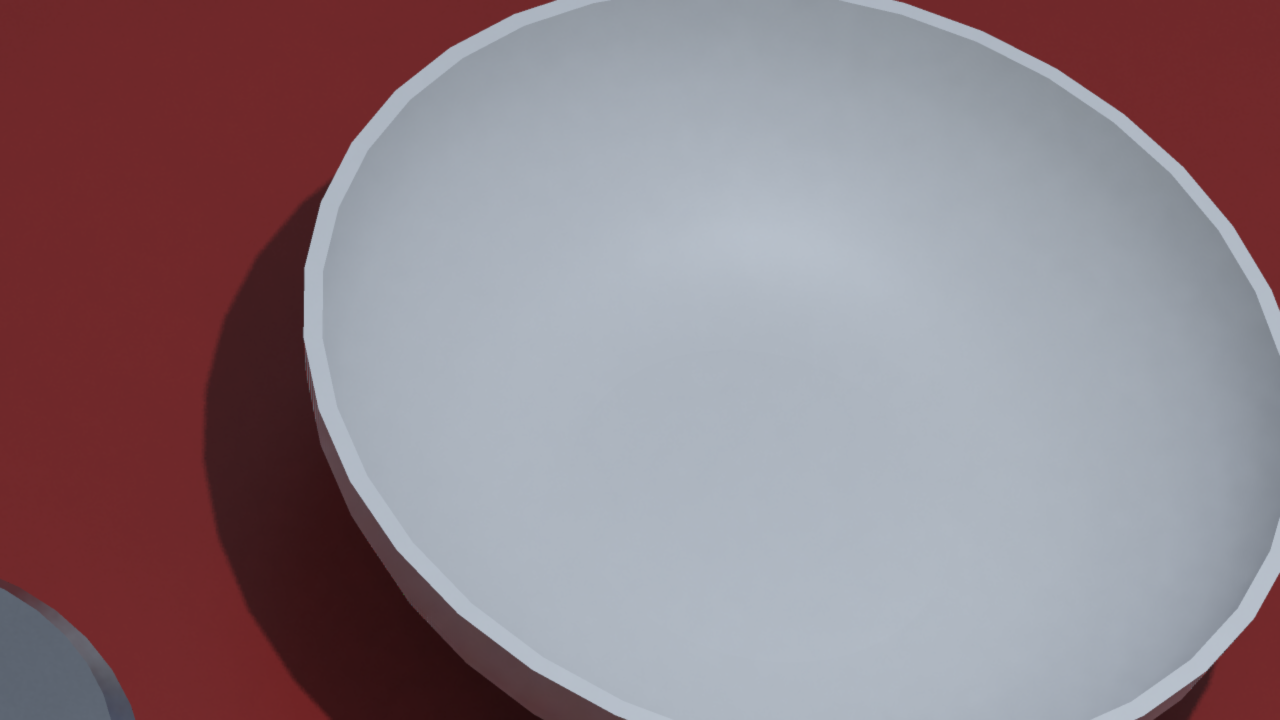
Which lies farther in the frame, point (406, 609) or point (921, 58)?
point (921, 58)

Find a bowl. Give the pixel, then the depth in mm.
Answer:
(794, 371), 759 mm

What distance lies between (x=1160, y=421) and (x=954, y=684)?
6.2cm

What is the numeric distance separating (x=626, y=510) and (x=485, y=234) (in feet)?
0.180

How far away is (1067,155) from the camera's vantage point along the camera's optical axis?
2.498 feet

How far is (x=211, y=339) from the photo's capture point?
0.745 meters

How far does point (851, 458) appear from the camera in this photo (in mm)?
749

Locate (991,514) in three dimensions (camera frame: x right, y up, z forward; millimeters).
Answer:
(60, -26, 746)

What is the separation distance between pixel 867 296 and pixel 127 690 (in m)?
0.156

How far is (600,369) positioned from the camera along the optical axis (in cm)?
75.1

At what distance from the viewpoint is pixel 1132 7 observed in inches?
33.01

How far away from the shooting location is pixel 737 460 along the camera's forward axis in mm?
744

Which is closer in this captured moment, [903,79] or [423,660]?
[423,660]

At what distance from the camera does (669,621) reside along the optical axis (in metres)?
0.720

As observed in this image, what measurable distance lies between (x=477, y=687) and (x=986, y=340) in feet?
0.386

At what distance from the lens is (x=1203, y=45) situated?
835 mm

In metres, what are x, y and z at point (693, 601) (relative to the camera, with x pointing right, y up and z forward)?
(0.009, -0.040, 0.723)
